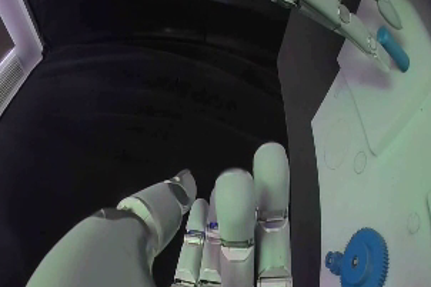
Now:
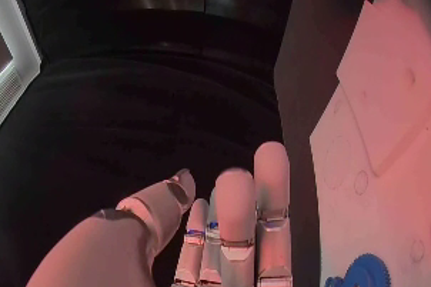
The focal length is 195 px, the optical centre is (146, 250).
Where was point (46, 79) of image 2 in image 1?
[48, 65]
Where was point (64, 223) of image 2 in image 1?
[69, 207]
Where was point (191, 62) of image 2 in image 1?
[195, 48]
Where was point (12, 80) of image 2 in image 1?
[14, 68]
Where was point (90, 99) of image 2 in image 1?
[93, 85]
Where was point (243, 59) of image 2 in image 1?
[246, 46]
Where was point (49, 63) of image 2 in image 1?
[51, 50]
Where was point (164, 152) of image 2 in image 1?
[168, 136]
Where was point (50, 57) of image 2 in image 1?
[53, 44]
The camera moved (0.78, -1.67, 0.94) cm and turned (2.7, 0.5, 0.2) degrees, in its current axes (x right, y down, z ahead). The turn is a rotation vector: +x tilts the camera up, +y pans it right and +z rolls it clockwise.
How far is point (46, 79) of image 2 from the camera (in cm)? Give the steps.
Same point in image 1: (48, 65)
Lens distortion: too large to triangulate
Estimated depth: about 105.1 cm
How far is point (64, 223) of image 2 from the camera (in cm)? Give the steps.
Same point in image 1: (69, 207)
Lens distortion: too large to triangulate
Estimated depth: about 71.3 cm
